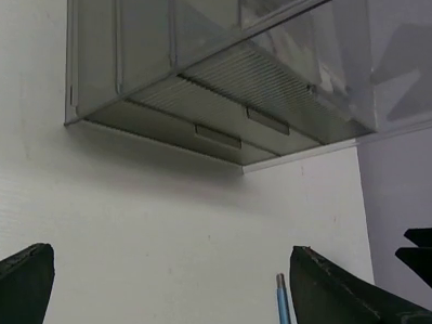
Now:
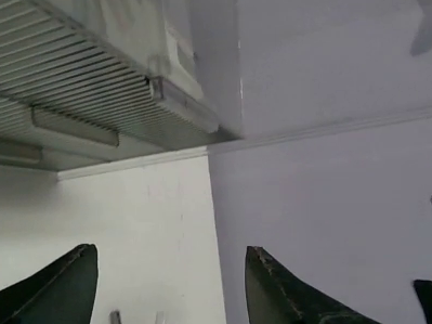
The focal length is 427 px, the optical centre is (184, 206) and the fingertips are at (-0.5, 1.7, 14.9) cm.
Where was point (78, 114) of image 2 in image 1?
[269, 112]
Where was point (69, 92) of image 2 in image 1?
[267, 97]
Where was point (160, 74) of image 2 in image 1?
[315, 83]
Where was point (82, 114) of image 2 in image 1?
[271, 112]
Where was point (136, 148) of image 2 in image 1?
[299, 140]
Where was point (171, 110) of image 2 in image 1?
[321, 103]
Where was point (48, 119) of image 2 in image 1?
[254, 115]
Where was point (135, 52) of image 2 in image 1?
[301, 72]
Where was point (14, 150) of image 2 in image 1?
[228, 140]
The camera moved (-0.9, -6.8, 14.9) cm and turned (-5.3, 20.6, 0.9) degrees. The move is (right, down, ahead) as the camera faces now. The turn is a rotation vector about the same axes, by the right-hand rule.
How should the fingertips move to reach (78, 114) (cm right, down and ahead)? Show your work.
In image 1: (269, 112)
Lens distortion: small
Without the rotation = (269, 112) rotated by (5.3, -20.6, -0.9) degrees = (112, 70)
Disparity in y = 70 - 114 = -44 px
Pixels from centre = 70 - 206 = -136 px
Depth = (focal length * move down - pixels from centre * move ahead) / disparity = (427 * (-6.8) - (-136) * 14.9) / (-44) = (-2903.6 - (-2026.4)) / (-44) = -877.2 / (-44) = 19.9 cm
Right of the camera = (x - centre x) * depth / focal length = (78 - 184) * 19.9 / 427 = -4.9 cm
Down from the camera = (y - centre y) * depth / focal length = (114 - 206) * 19.9 / 427 = -4.3 cm
Offset = (right, down, depth) - fingertips = (-4.9, -4.3, 19.9) - (-0.5, 1.7, 14.9) = (-4.4, -6.0, 5.0) cm
If I closed now, would that point be between the fingertips? no
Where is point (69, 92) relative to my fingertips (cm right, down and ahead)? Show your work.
In image 1: (267, 97)
Lens distortion: small
Without the rotation = (267, 97) rotated by (5.3, -20.6, -0.9) degrees = (110, 54)
Disparity in x = 110 - 69 = 41 px
Pixels from centre = 110 - 184 = -74 px
Depth = (focal length * move right - pixels from centre * move ahead) / disparity = (427 * (-0.9) - (-74) * 14.9) / 41 = (-384.3 - (-1102.6)) / 41 = 718.3 / 41 = 17.5 cm
Right of the camera = (x - centre x) * depth / focal length = (69 - 184) * 17.5 / 427 = -4.7 cm
Down from the camera = (y - centre y) * depth / focal length = (92 - 206) * 17.5 / 427 = -4.7 cm
Offset = (right, down, depth) - fingertips = (-4.7, -4.7, 17.5) - (-0.5, 1.7, 14.9) = (-4.2, -6.4, 2.6) cm
If I closed now, would that point be between the fingertips? no
